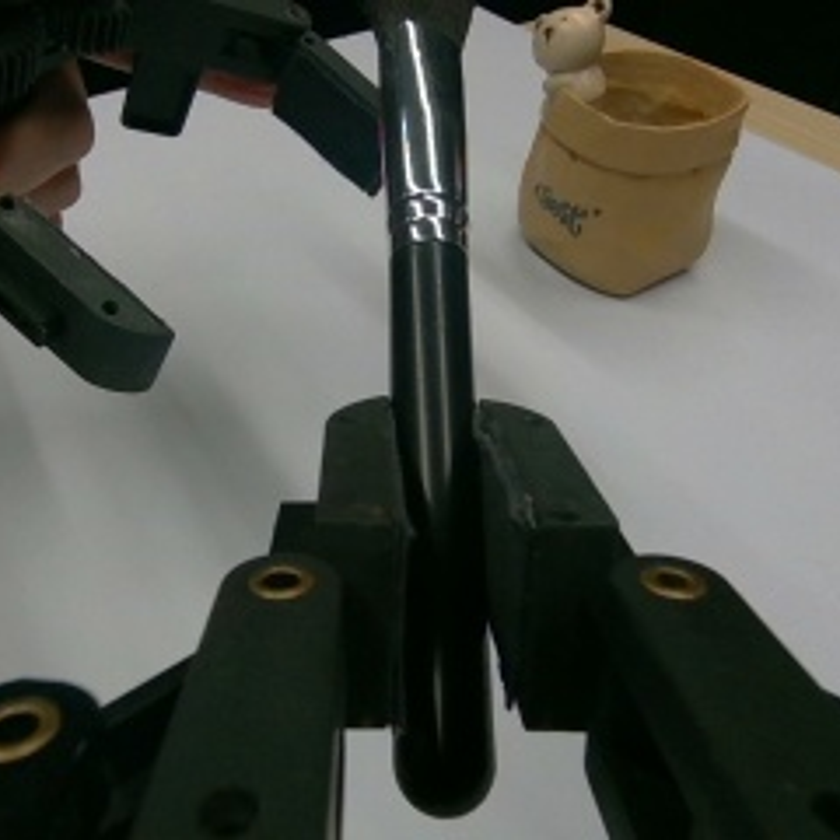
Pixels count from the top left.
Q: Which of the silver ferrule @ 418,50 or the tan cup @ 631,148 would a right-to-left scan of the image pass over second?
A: the silver ferrule
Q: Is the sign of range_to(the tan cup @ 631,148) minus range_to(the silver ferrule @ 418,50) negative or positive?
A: positive
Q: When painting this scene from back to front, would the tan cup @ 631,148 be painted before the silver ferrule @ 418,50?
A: yes
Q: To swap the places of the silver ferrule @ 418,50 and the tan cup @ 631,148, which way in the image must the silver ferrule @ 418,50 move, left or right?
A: right
